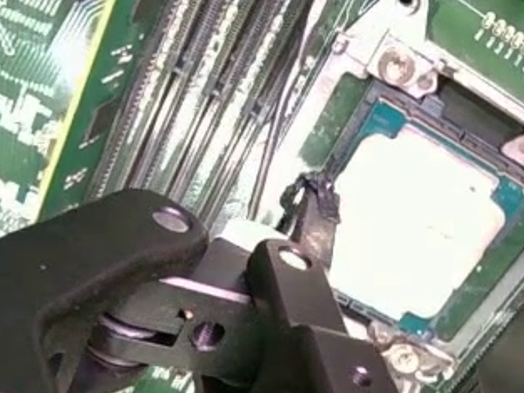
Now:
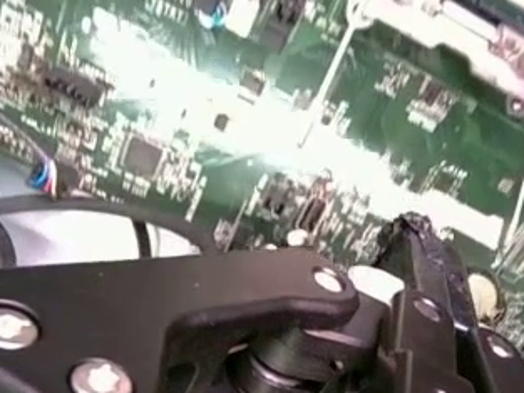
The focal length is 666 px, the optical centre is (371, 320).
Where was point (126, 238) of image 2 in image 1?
out of view
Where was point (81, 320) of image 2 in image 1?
on the gripper
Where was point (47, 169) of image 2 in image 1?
out of view
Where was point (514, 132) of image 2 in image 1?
out of view
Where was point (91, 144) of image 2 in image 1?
out of view
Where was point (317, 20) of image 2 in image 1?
hidden
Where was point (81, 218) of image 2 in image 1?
out of view
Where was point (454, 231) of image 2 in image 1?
out of view
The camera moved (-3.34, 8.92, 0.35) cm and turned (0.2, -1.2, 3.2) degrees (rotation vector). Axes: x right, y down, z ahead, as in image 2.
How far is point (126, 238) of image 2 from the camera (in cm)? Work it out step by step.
In image 1: out of view, so can't triangulate
Depth: about 25.5 cm
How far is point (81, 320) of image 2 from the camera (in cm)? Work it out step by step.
In image 1: it moves with the camera, so can't triangulate
Depth: about 7.7 cm
